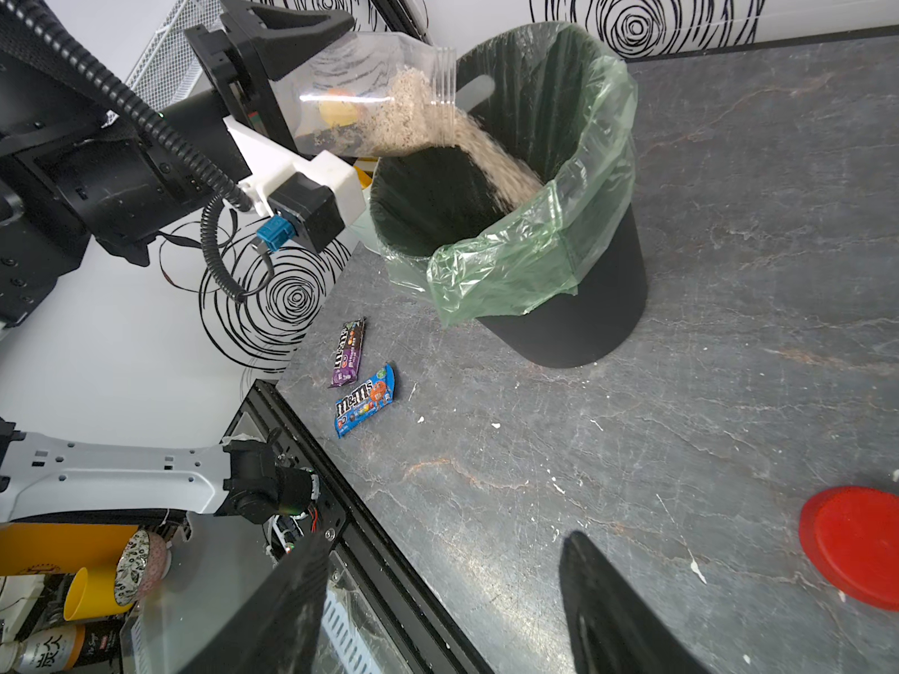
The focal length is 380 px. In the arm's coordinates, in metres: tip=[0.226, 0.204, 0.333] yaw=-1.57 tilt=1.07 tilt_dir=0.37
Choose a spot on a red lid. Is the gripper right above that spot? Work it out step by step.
Red lid: pixel (879, 549)
Spot straight below the gripper: (647, 555)
Error right in the picture ≈ 0.142 m
Error up in the picture ≈ 0.005 m
Picture right, in the arm's axes = (cos(yaw), sin(yaw)) = (cos(-1.57), sin(-1.57)) = (0.001, -1.000)
Picture up, in the arm's axes = (-sin(yaw), cos(yaw)) = (1.000, 0.001)
Move = error right · picture right + error up · picture up = 0.142 · (0.001, -1.000) + 0.005 · (1.000, 0.001) = (0.005, -0.142) m
New position = tip + move = (0.226, 0.204) + (0.005, -0.142) = (0.231, 0.062) m
Distance to move = √(0.005² + (-0.142)²) = 0.142 m
Lined up (within 0.02 m)? 0.142 ≥ 0.02, so no
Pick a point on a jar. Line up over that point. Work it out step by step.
Jar: pixel (366, 101)
Spot straight below the gripper: (647, 555)
Error right in the picture ≈ -0.075 m
Error up in the picture ≈ 0.255 m
Picture right, in the arm's axes = (cos(yaw), sin(yaw)) = (cos(-1.57), sin(-1.57)) = (0.001, -1.000)
Picture up, in the arm's axes = (-sin(yaw), cos(yaw)) = (1.000, 0.001)
Move = error right · picture right + error up · picture up = -0.075 · (0.001, -1.000) + 0.255 · (1.000, 0.001) = (0.255, 0.075) m
New position = tip + move = (0.226, 0.204) + (0.255, 0.075) = (0.481, 0.279) m
Distance to move = √(0.255² + 0.075²) = 0.266 m
Lined up before the move (within 0.02 m)? 0.266 ≥ 0.02, so no
